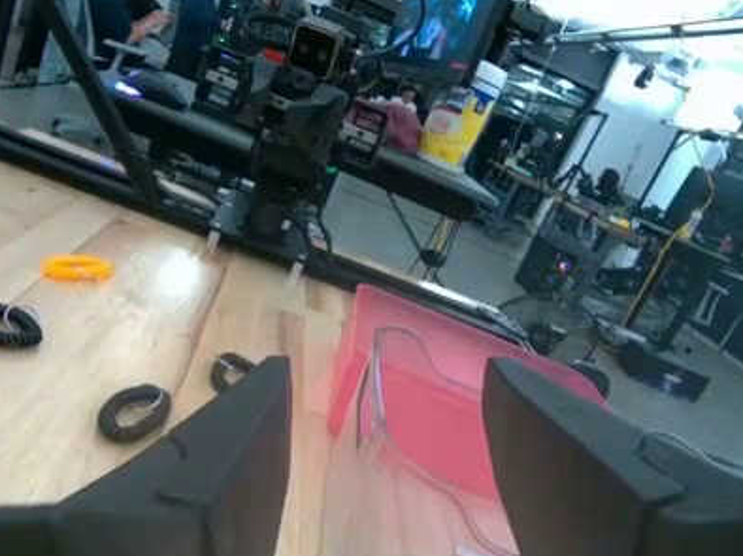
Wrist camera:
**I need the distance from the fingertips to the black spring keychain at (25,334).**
373 mm.

